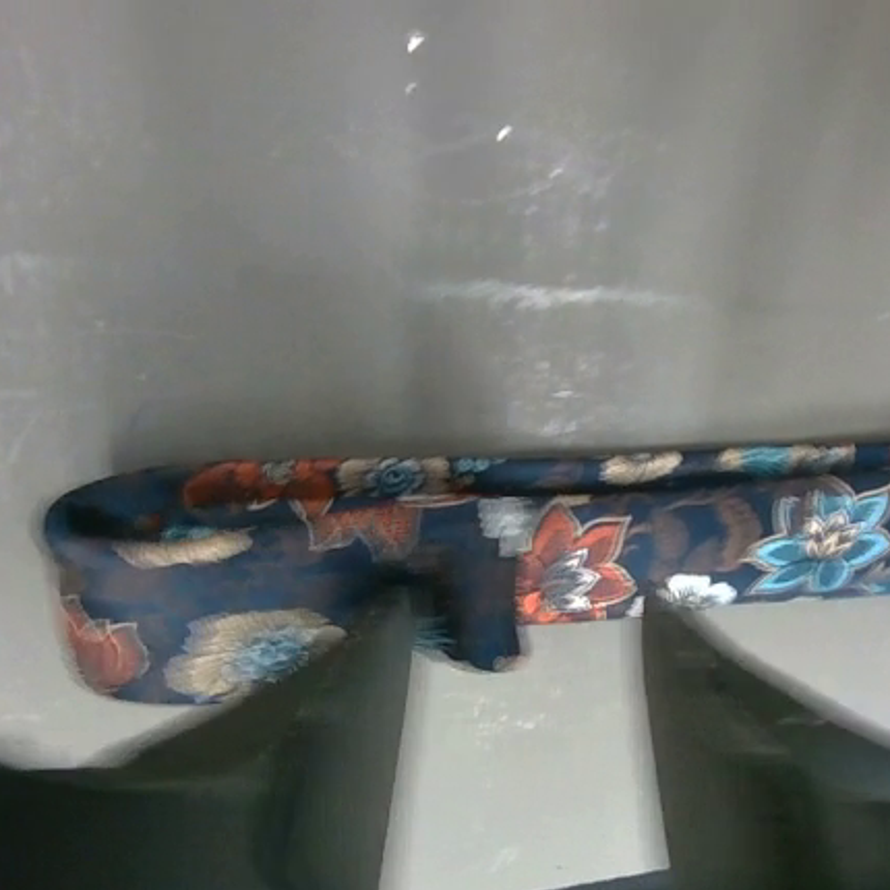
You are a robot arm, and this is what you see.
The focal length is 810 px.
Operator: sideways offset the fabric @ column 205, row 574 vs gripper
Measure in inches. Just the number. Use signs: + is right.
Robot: -2.1
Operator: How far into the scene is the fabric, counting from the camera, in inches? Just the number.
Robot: 5.3
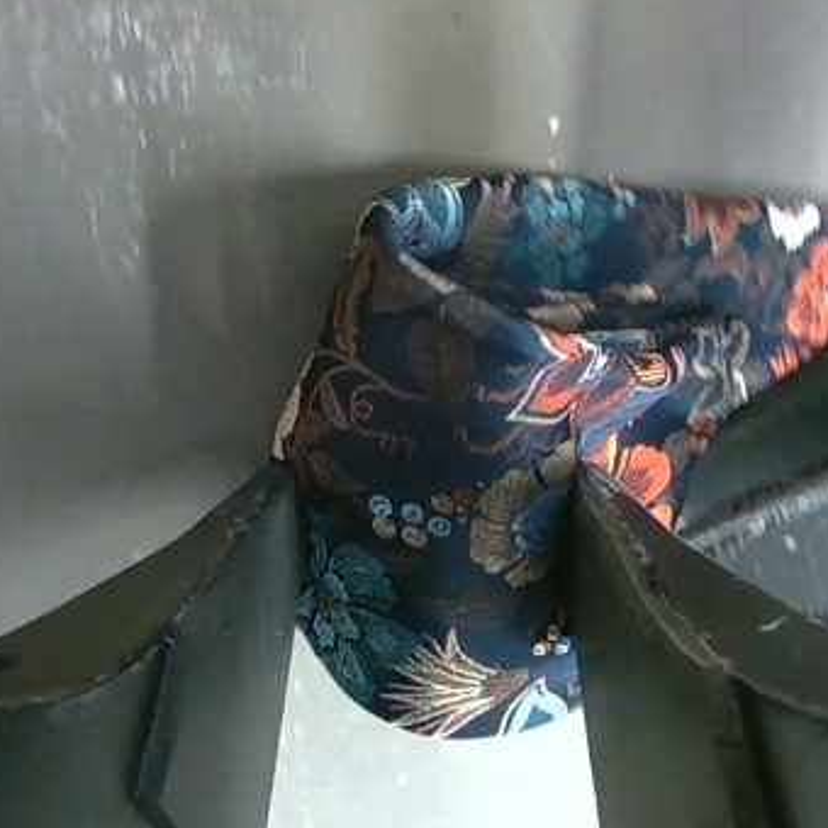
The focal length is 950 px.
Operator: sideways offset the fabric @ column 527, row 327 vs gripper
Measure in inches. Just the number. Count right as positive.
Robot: 0.5
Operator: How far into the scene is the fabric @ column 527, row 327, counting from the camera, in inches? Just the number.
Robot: 5.1
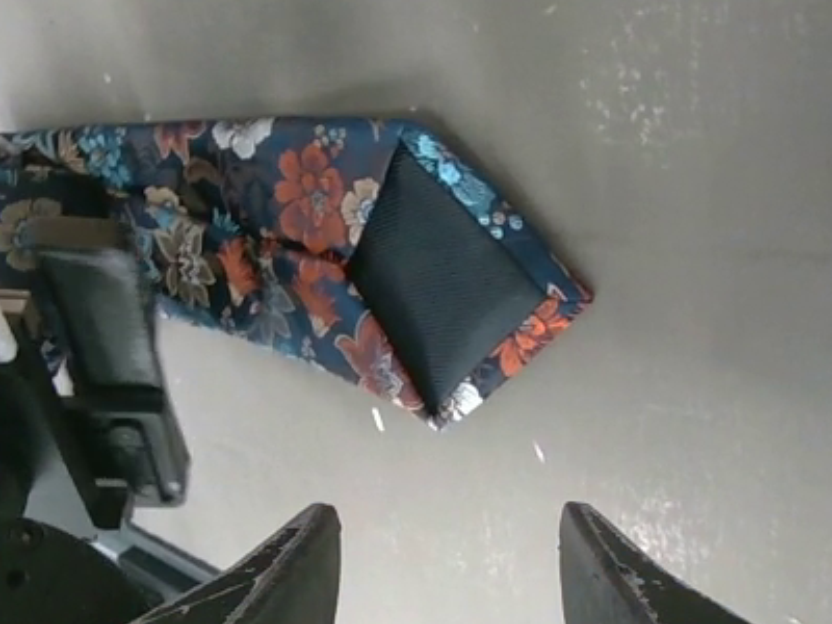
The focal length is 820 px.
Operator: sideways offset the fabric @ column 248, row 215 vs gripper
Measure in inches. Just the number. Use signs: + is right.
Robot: -2.4
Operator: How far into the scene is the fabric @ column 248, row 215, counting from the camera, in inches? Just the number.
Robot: 9.5
